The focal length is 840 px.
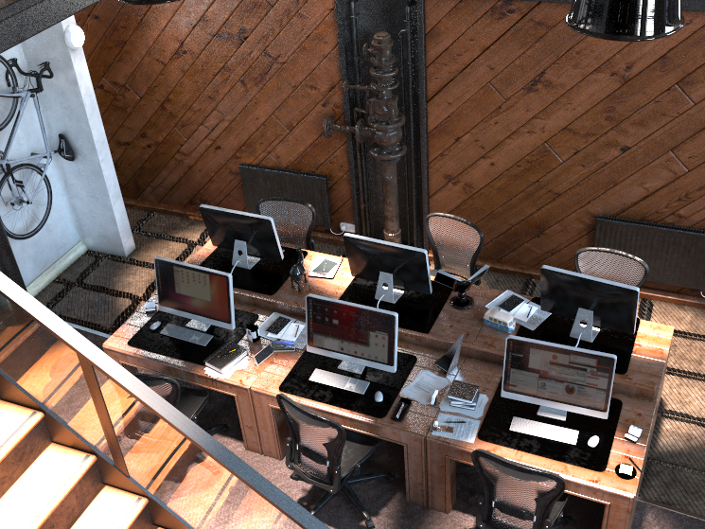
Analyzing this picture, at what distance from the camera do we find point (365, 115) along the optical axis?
26.7 ft

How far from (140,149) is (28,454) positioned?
5.65m

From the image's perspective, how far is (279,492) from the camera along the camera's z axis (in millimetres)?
3915

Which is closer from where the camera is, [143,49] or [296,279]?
[296,279]

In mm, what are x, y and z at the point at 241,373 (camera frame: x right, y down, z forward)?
(-829, 815, 6300)

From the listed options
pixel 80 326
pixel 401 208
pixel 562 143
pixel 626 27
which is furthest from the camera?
pixel 401 208

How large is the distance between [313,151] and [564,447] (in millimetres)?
4181

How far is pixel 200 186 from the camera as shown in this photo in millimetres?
9348

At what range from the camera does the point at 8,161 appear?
25.4 ft

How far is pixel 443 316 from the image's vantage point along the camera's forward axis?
6671 mm

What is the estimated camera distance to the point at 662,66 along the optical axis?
6641 millimetres

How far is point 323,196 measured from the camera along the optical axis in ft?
28.3

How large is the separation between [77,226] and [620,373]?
587 cm

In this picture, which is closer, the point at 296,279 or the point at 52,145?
the point at 296,279

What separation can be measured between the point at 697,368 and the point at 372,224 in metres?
3.50

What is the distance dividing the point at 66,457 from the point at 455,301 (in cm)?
343

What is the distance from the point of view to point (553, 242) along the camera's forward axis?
797 cm

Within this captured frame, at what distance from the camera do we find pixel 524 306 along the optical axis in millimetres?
6684

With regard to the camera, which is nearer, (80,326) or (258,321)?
(258,321)

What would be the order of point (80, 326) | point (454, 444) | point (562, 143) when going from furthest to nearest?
point (80, 326)
point (562, 143)
point (454, 444)

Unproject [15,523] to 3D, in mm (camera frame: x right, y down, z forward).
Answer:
(-1587, 1221, 3977)

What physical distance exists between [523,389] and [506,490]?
0.76 meters

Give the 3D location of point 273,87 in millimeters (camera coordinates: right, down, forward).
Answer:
(-768, -1732, 8214)
